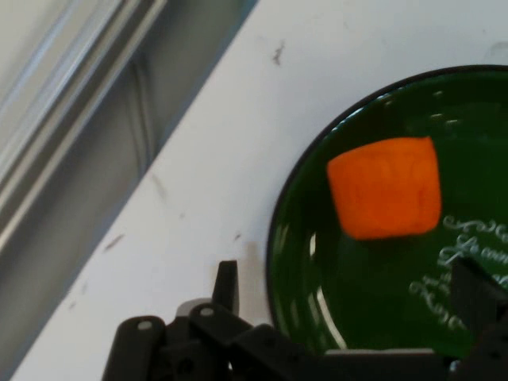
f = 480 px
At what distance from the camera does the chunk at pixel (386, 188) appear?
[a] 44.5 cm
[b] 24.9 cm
b
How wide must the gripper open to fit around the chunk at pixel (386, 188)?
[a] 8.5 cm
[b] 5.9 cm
b
